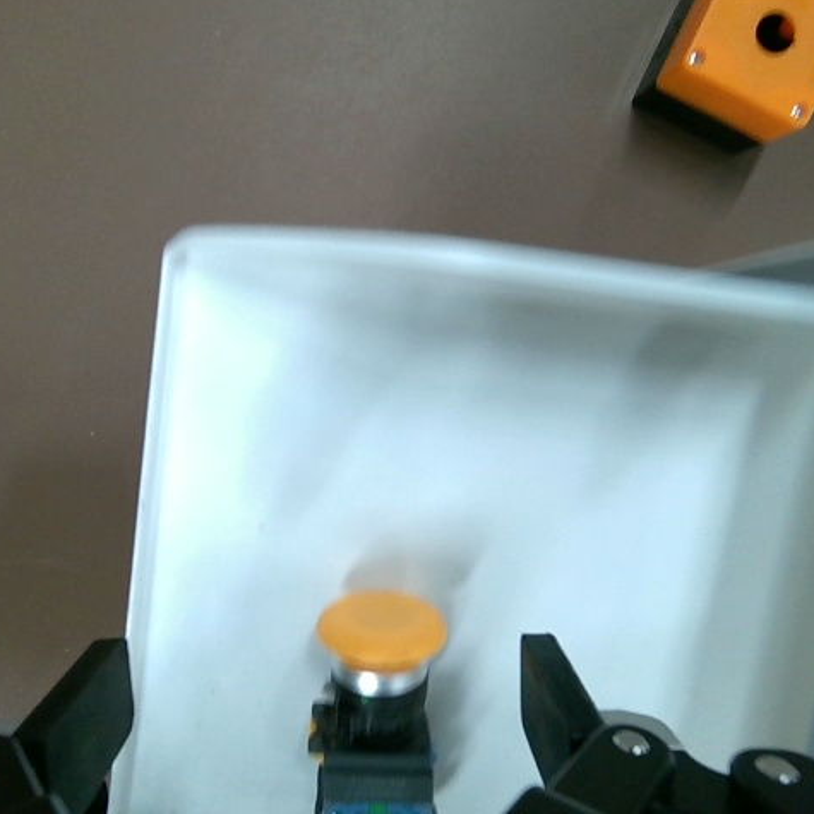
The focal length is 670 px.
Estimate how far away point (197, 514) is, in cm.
22.2
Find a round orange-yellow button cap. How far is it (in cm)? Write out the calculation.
Location: (383, 628)
Endpoints: (316, 633), (446, 633)
Size in the image = 446 - 316 = 130 px
Actual size ~ 4.1 cm
Depth = focal length * actual size / size in the image = 670 * 4.1 / 130 = 21.1 cm
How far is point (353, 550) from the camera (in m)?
0.226
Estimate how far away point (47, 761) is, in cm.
11.3
